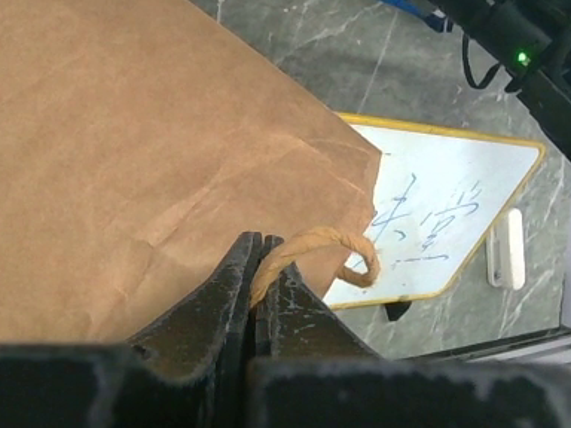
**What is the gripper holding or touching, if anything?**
A twisted paper handle

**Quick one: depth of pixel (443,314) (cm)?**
71.6 centimetres

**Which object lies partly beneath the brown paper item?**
The whiteboard with the yellow border

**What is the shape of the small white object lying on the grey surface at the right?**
An elongated rectangle with rounded edges

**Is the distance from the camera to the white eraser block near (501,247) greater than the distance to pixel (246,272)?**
Yes

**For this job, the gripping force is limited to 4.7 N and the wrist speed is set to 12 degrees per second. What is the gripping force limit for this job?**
4.7 N

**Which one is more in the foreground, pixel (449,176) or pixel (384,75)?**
Pixel (449,176)

